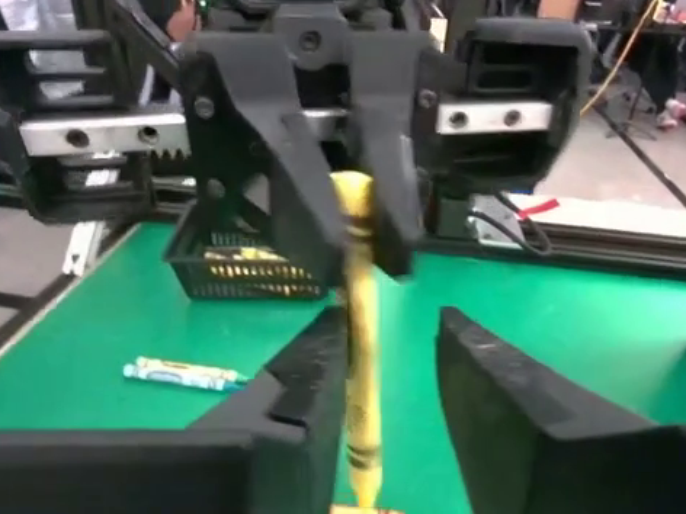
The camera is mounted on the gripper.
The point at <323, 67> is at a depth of six inches.
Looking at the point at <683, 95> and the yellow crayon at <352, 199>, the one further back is the point at <683, 95>.
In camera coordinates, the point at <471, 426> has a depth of three inches.
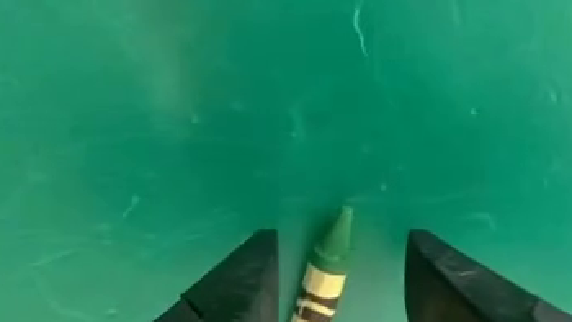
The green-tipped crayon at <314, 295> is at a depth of four inches.
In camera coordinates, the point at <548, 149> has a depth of four inches.
